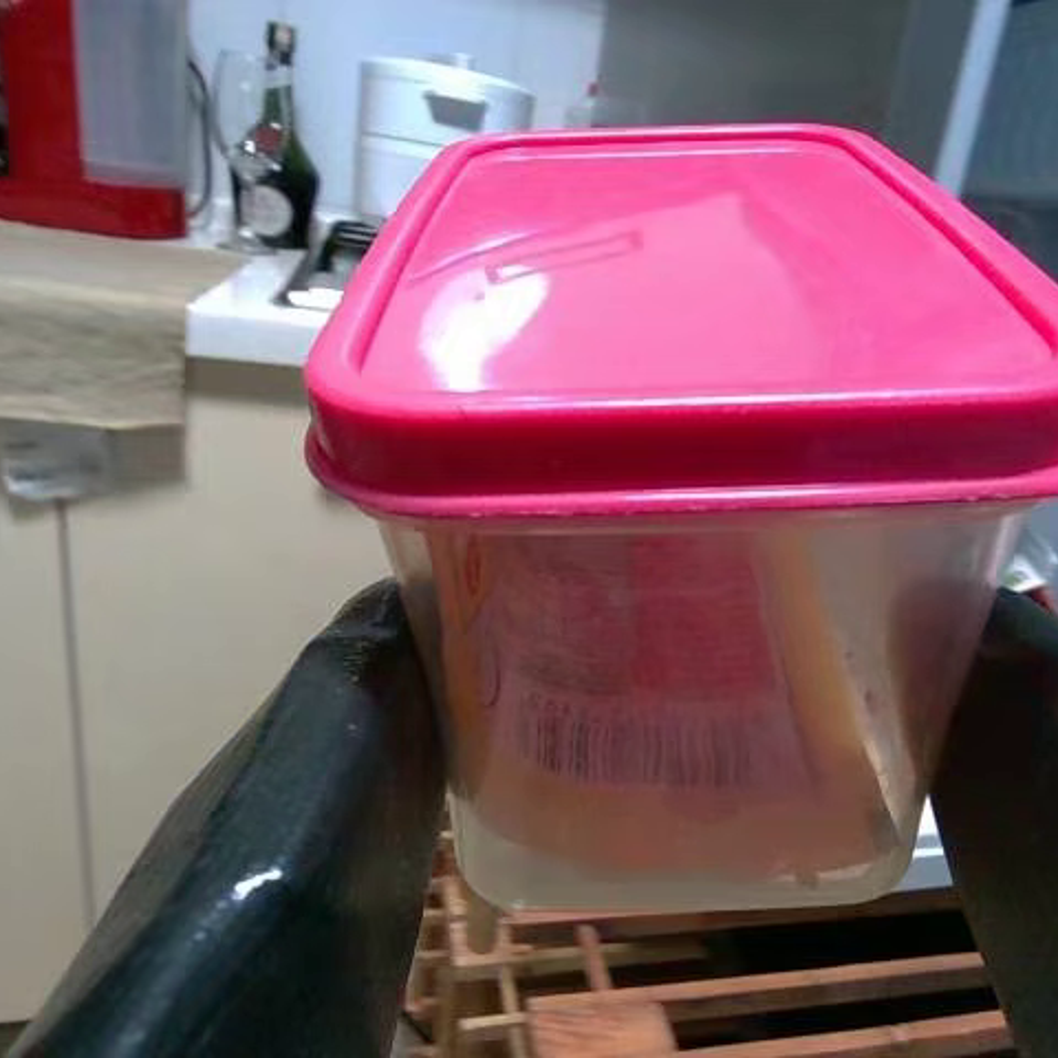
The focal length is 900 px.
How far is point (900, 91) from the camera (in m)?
0.278
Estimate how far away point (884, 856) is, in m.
0.096
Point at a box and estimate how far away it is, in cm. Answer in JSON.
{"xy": [710, 505], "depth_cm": 6.2}
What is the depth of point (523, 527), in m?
0.064
